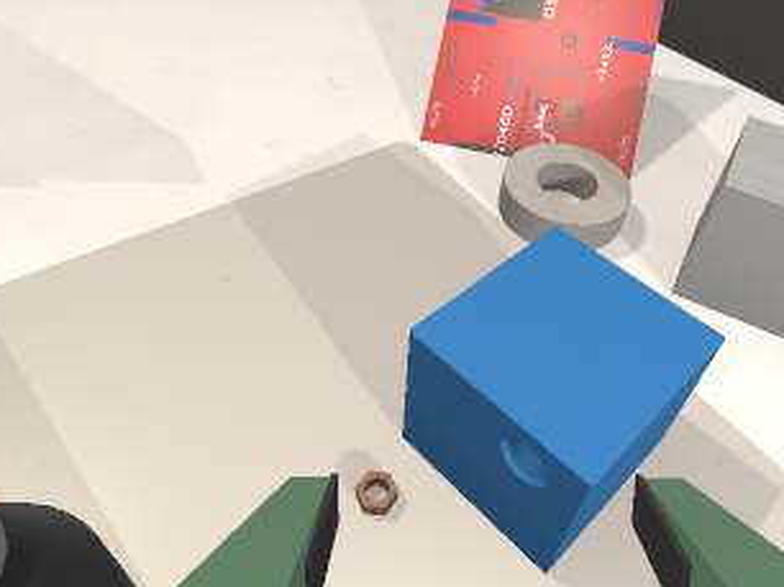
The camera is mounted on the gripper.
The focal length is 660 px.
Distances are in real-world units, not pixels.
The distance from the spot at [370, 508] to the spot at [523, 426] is 7 cm.
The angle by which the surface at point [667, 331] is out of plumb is 90°.
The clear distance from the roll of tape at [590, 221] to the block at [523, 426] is 6 cm.
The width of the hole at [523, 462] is 2 cm.
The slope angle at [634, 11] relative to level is 40°.
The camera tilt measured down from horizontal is 48°.
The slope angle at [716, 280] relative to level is 90°.
